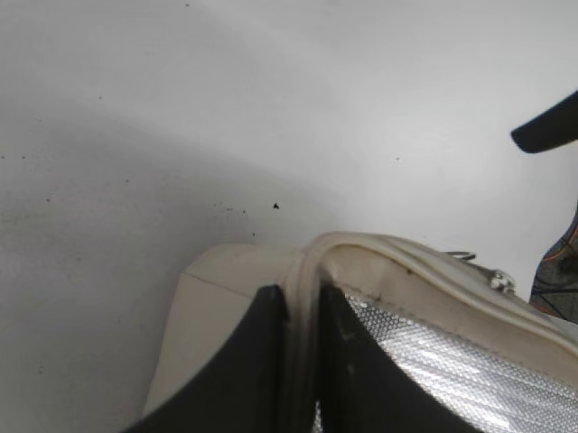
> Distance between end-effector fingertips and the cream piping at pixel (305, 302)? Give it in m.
From the end effector fingertips to the cream piping at pixel (305, 302) it is 0.016 m.
